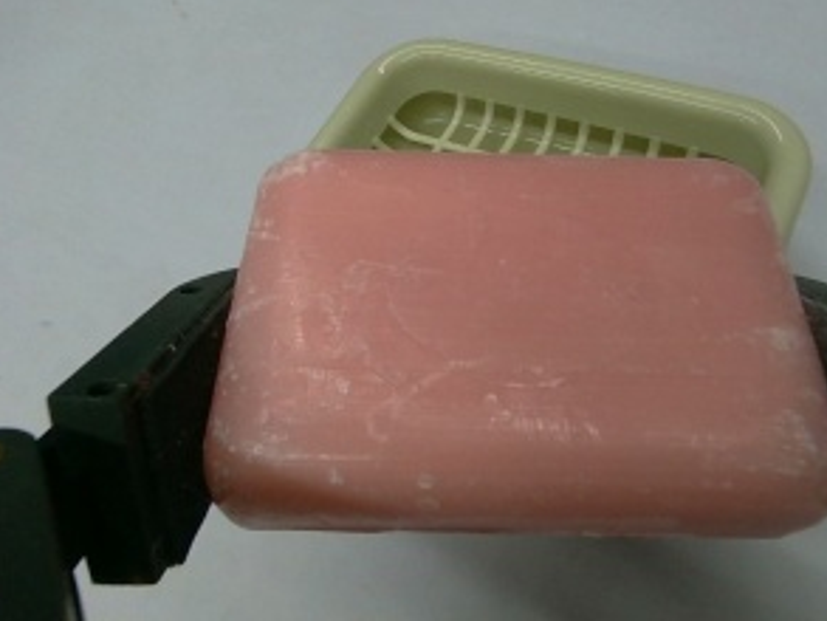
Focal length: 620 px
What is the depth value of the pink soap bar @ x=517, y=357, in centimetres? 6.9 centimetres
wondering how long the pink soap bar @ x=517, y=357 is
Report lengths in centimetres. 6.9 centimetres
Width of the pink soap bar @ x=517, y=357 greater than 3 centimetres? yes
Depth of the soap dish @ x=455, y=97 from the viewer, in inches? 7.2 inches
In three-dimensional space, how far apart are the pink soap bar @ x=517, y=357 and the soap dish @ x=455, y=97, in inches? 5.1 inches
